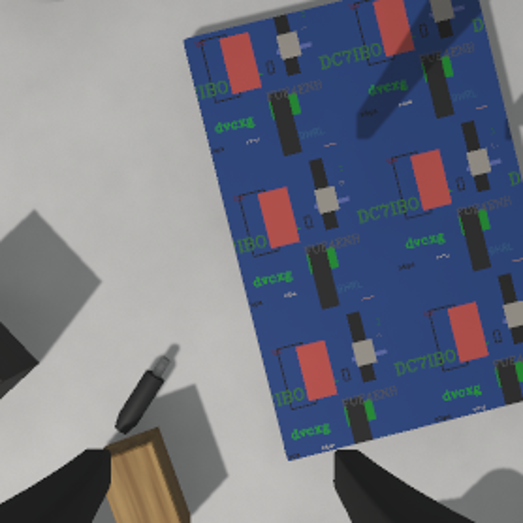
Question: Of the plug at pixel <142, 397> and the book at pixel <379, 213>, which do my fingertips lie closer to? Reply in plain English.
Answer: Checking the plug at pixel <142, 397> against the book at pixel <379, 213>, the one nearer my gripper is the plug.

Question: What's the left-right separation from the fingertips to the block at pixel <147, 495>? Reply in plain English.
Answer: In the left-right direction, the block at pixel <147, 495> is displaced from the claw by 1.5 inches left.

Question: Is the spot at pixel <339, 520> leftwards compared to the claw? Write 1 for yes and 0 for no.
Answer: 0

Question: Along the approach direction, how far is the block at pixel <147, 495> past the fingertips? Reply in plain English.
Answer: Counting only the direction the gripper points, the block at pixel <147, 495> is ahead of the jaw tips by 4.7 inches.

